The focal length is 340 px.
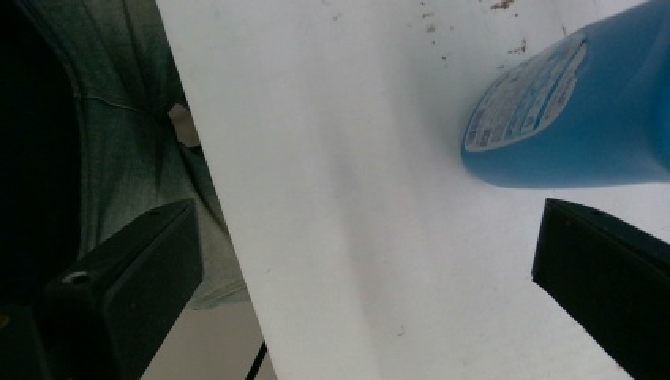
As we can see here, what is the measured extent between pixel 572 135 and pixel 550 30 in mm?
157

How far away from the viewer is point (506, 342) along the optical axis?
0.254 metres

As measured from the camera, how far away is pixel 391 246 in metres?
0.253

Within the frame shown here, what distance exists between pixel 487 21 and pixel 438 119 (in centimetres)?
7.8

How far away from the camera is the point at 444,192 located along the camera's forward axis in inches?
9.86

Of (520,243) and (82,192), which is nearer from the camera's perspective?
(520,243)

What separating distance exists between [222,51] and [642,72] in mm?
237

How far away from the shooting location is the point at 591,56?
0.129 metres

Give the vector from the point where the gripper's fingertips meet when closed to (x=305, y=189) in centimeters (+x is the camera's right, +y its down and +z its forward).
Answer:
(-3.0, -0.7, 14.0)

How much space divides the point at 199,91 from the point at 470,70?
19.7 cm

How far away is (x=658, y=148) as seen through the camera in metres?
0.104

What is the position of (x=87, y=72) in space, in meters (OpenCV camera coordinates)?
(-0.252, -0.120, 0.348)

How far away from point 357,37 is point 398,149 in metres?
0.086

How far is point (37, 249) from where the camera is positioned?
285 mm

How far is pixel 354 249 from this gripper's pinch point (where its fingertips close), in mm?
146

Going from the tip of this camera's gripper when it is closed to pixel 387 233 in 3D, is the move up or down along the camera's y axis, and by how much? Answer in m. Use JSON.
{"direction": "down", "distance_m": 0.026}

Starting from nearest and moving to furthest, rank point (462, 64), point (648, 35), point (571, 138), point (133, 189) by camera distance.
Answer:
point (648, 35) < point (571, 138) < point (462, 64) < point (133, 189)

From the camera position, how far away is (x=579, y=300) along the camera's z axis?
8.0 cm

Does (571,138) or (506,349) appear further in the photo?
(506,349)

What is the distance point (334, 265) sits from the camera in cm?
25.5

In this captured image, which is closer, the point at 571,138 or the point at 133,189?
the point at 571,138

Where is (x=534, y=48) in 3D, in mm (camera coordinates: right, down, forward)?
(144, -101, 245)

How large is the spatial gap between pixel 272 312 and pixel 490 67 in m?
0.240

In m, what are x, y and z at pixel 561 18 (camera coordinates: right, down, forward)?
(0.162, -0.122, 0.243)

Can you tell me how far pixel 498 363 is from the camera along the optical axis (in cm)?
25.5

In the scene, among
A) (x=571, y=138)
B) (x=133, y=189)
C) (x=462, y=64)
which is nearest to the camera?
(x=571, y=138)

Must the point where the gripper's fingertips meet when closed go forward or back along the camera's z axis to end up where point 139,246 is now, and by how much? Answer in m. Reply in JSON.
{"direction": "back", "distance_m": 0.043}
